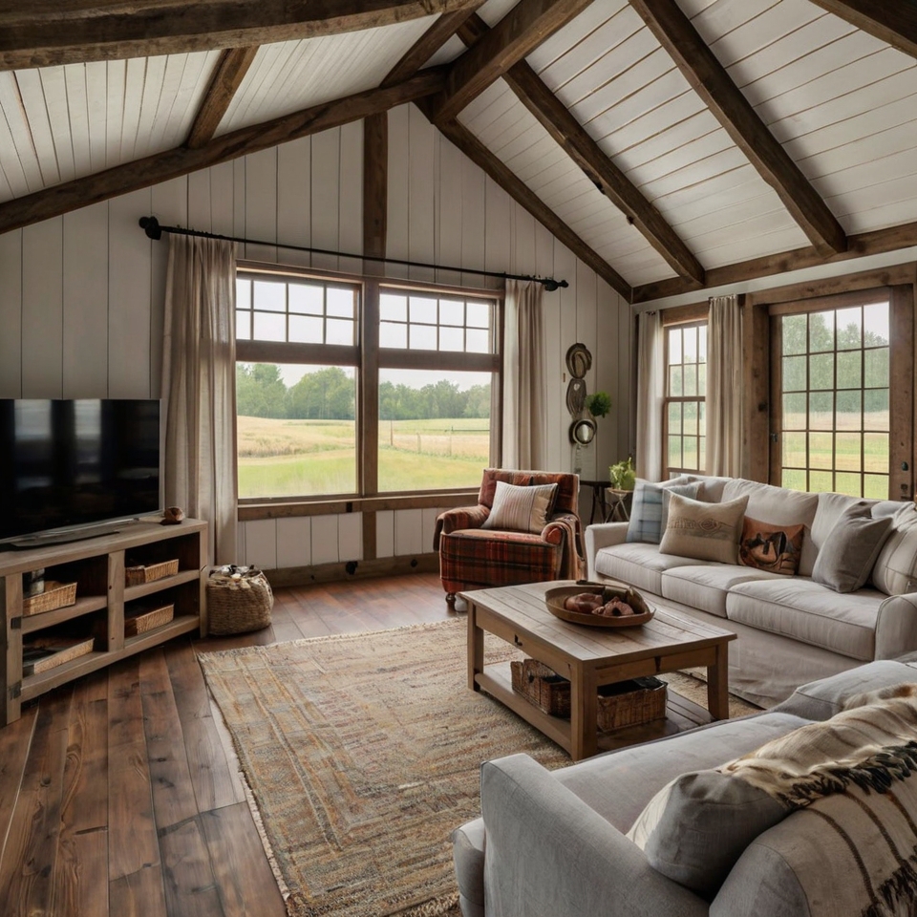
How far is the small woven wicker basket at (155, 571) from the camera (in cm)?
361.6
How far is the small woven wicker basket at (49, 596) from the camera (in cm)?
308.6
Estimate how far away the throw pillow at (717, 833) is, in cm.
89.5
